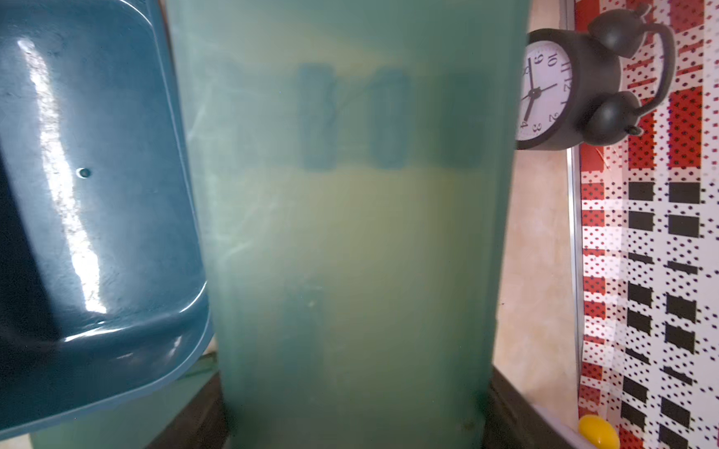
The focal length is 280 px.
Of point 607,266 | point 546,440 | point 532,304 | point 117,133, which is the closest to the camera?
point 546,440

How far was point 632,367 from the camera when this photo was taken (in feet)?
1.139

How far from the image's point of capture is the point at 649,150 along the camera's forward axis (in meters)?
0.294

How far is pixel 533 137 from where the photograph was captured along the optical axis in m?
0.232

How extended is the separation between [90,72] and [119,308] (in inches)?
5.96

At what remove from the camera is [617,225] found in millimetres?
336

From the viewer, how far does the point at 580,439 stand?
0.285 meters

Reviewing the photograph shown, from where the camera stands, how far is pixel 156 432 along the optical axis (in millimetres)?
198

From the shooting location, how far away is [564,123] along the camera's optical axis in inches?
8.29

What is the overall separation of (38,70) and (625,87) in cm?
51.3

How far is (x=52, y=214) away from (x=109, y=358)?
0.097 meters

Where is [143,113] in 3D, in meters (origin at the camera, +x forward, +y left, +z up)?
(0.185, 0.151, 0.072)

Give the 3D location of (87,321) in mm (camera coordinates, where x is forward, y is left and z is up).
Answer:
(192, 191, -63)

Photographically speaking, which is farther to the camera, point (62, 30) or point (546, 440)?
point (62, 30)

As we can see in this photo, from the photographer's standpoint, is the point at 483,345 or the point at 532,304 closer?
the point at 483,345

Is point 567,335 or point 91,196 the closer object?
point 91,196

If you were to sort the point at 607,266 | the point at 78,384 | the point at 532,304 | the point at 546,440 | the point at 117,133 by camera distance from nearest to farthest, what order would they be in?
the point at 546,440 → the point at 78,384 → the point at 117,133 → the point at 532,304 → the point at 607,266

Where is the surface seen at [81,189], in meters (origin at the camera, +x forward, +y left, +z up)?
(0.181, 0.188, 0.022)

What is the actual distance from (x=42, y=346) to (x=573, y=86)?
0.409 metres

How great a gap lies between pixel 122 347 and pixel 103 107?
151 millimetres

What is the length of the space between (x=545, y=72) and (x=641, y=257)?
245 mm

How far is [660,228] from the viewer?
29.8 cm

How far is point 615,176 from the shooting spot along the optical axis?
0.327 meters
